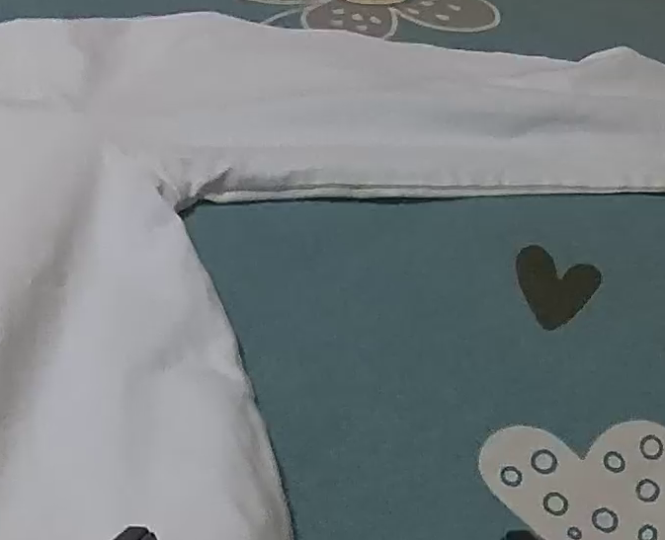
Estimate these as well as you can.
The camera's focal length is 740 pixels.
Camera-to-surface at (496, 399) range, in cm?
23.5
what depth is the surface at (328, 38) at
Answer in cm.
37.9
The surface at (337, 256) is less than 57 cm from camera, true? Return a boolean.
true
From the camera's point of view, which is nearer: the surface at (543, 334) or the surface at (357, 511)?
surface at (357, 511)
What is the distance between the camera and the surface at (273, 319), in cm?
24.6
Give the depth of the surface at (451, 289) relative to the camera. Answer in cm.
26.6
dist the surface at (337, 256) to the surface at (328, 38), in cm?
16.1
